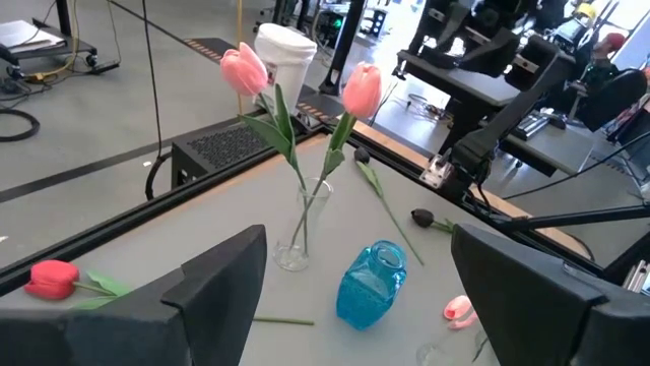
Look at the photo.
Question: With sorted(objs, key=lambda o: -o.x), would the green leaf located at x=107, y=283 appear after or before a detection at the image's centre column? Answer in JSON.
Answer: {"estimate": "after"}

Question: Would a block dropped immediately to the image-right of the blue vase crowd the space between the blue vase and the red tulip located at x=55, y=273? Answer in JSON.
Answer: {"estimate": "no"}

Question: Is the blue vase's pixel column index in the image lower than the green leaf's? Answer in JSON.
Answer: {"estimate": "no"}

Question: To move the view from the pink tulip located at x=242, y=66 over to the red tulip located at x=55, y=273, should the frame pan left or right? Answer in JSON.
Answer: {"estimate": "left"}

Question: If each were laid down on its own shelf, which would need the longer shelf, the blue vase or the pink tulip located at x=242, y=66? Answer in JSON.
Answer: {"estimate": "the blue vase"}

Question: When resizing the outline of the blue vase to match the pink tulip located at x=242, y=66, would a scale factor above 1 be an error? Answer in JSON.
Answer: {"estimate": "yes"}

